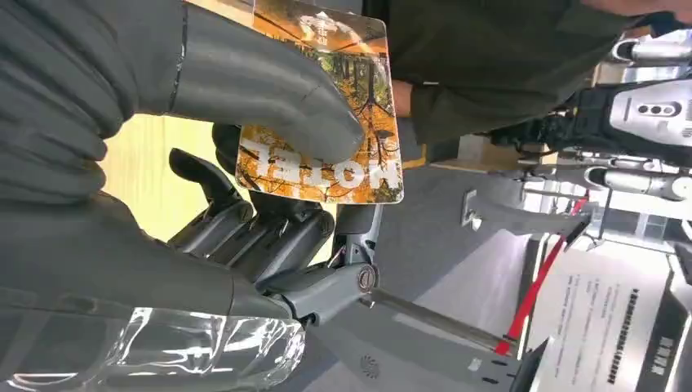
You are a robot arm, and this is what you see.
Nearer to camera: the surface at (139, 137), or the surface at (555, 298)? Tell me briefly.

The surface at (139, 137), it seems.

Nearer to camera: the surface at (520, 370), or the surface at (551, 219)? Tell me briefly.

The surface at (520, 370), it seems.

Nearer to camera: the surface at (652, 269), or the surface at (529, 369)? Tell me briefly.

The surface at (529, 369), it seems.

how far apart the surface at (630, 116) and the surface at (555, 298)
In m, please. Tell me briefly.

About 5.03 metres apart.

